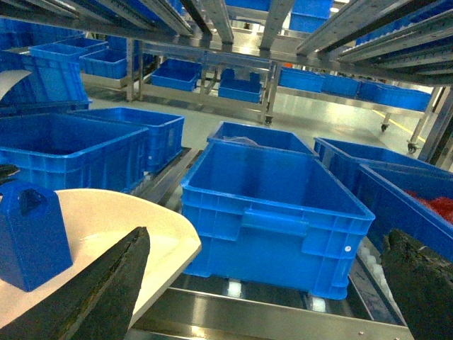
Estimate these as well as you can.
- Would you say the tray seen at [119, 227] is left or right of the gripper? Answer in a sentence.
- With respect to the fingers, the tray seen at [119, 227] is located on the left.
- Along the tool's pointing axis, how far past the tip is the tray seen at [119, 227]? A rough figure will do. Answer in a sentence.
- Counting only the direction the gripper points, the tray seen at [119, 227] is ahead of the jaw tips by 7 inches.
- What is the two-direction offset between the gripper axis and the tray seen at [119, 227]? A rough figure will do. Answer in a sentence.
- Move the gripper 6 inches to the left and 6 inches down.
